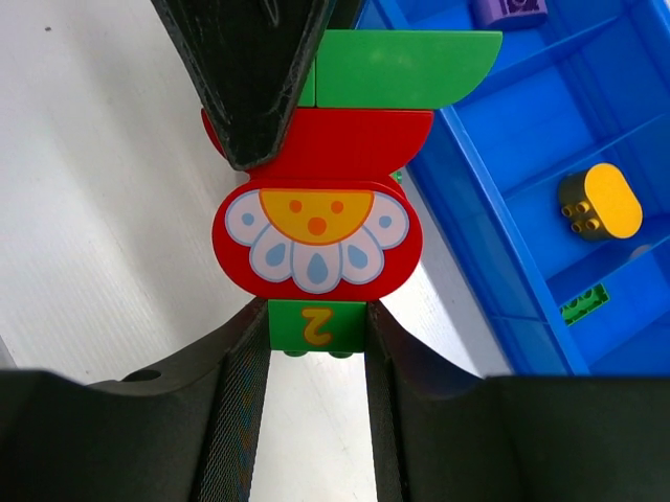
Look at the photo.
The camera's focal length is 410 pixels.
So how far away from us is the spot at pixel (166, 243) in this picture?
around 295mm
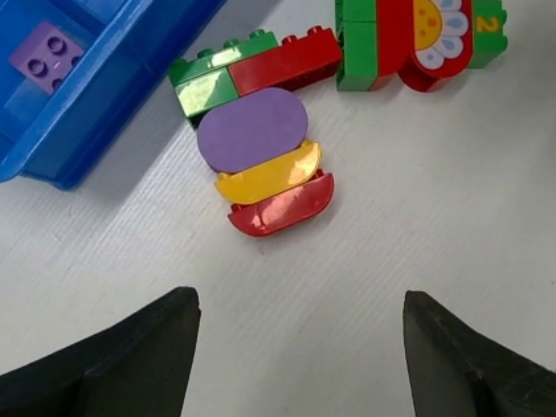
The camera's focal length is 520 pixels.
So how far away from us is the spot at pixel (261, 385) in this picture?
around 317mm
